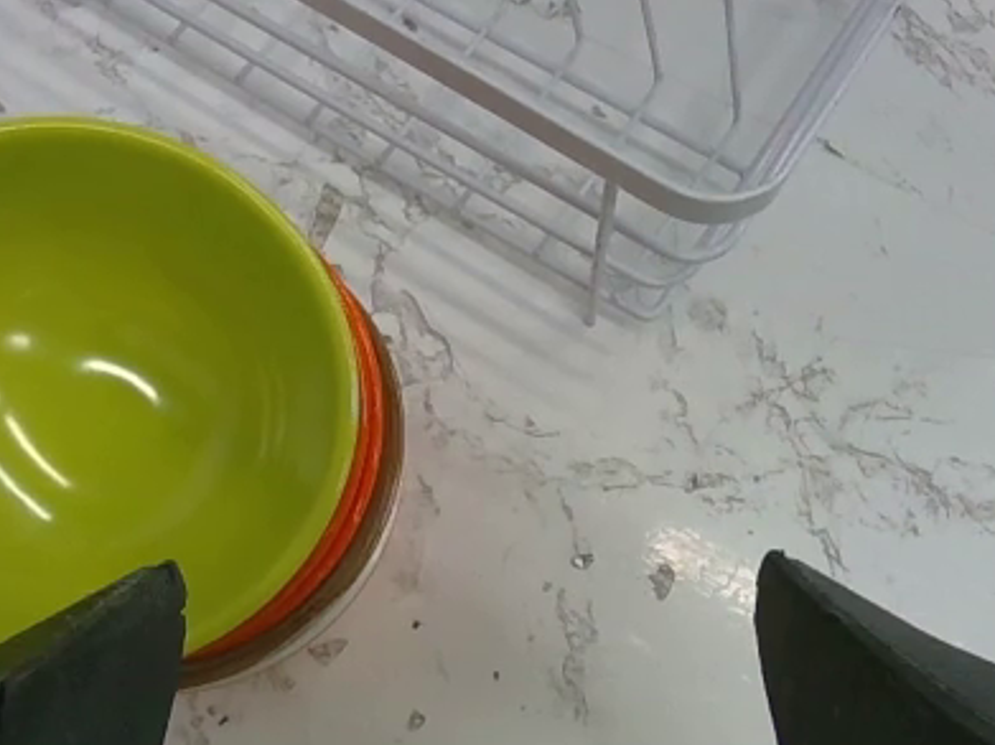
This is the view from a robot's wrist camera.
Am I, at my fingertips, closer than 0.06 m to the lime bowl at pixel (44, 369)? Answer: no
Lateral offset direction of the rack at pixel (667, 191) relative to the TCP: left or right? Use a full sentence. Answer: Horizontally, the rack at pixel (667, 191) is offset from the gripper to the right.
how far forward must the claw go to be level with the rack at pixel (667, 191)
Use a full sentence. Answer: The along-axis distance from the fingertips to the rack at pixel (667, 191) works out to 103 mm.
